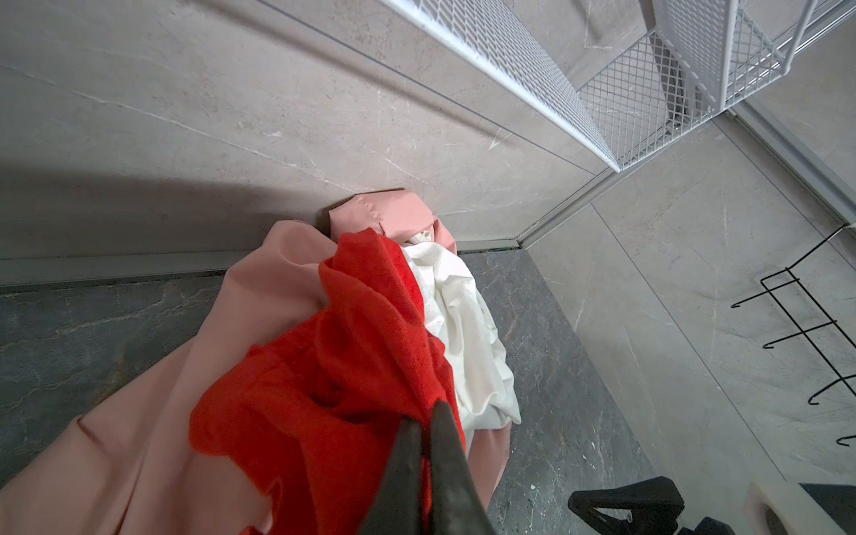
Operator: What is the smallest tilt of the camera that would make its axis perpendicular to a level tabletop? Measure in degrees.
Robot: 52°
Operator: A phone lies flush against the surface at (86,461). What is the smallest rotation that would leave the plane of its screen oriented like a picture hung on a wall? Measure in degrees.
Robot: 81°
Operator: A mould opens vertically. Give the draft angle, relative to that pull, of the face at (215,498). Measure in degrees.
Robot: 57°
